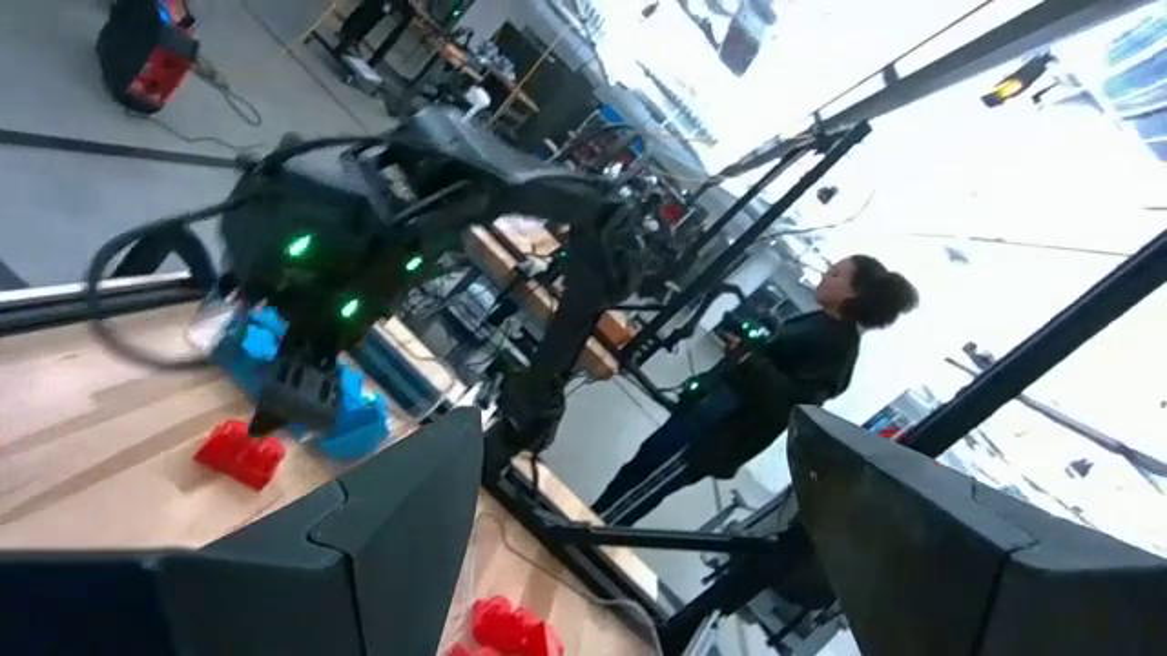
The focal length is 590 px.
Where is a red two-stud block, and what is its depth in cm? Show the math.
Pixel: (245, 456)
Edge pixels: (210, 437), (276, 469)
Apparent span = sqrt((276 - 210)^2 + (469 - 437)^2) = 73 px
Real span: about 6.0 cm
Depth = focal length * real span / apparent span = 590 * 6.0 / 73 = 48.5 cm
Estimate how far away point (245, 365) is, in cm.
60.1
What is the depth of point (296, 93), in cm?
428.8
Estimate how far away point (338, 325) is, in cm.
42.4
